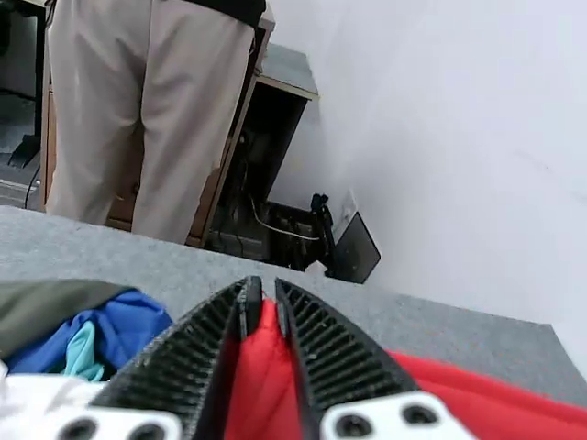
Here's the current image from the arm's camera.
Q1. Which is at a greater distance from the camera, pixel x=366, y=259 or pixel x=436, y=241?
A1. pixel x=366, y=259

Q2. I want to know how far pixel x=240, y=190 is from the camera. A rough figure will do.
A2. 6 ft

Q3. For pixel x=435, y=252 and pixel x=323, y=120, whose distance to the camera is larger?
A3. pixel x=323, y=120

Q4. What is the distance between the camera and pixel x=300, y=221? A rough figure will do.
A4. 6 ft

Q5. Based on this photo, what's the distance between pixel x=323, y=120 and pixel x=435, y=252? A rough figure will do.
A5. 3 ft

